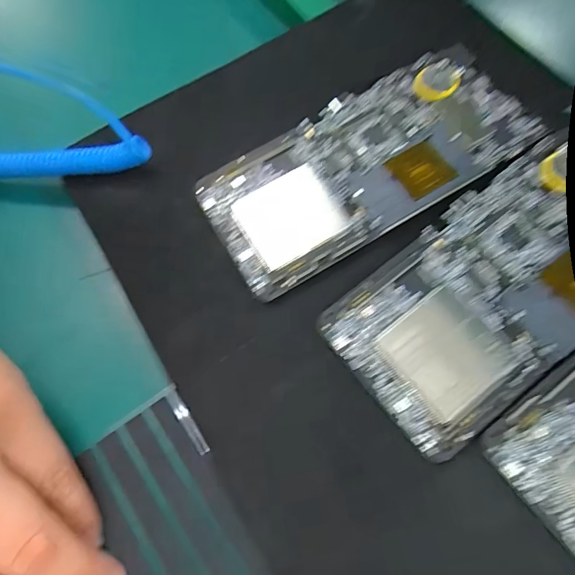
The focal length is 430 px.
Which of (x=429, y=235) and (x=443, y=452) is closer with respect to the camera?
(x=443, y=452)

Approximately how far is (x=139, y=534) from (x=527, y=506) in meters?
0.145

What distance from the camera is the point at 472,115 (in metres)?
0.205

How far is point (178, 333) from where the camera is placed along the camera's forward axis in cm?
19.0

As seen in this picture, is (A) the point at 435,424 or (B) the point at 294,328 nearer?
(A) the point at 435,424

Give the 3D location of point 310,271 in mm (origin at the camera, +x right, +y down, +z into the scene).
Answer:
(10, -7, 190)

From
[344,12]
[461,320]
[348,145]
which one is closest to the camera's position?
[461,320]

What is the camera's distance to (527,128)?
20.0 cm

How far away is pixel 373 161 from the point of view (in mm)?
203

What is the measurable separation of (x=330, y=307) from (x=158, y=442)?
0.091m

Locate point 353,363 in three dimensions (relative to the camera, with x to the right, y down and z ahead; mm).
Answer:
(27, 31, 175)

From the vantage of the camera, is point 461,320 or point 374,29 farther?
point 374,29

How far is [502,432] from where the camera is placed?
0.523 feet

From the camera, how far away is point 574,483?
0.491 ft

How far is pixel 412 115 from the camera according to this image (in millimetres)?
209

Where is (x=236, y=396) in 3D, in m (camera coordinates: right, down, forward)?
(-0.021, 0.046, 0.181)

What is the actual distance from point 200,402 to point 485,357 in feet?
0.383

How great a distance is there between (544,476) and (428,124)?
156 millimetres

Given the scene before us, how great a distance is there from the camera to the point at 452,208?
19.2 centimetres

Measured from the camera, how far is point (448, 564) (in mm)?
147

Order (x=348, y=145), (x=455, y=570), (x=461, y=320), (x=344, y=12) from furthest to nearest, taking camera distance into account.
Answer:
(x=344, y=12), (x=348, y=145), (x=461, y=320), (x=455, y=570)

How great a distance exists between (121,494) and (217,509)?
0.131 ft

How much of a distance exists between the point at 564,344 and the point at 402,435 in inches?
2.79
